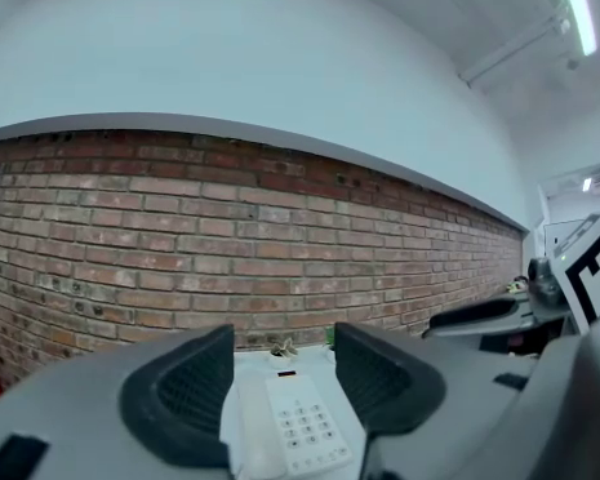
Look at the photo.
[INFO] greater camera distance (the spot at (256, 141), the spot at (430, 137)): spot at (430, 137)
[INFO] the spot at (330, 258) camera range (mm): 686
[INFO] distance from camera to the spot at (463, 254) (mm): 1052
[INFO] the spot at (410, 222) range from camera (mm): 863
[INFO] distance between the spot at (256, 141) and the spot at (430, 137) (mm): 825
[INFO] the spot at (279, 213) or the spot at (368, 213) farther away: spot at (368, 213)
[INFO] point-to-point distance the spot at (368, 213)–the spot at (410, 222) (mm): 268
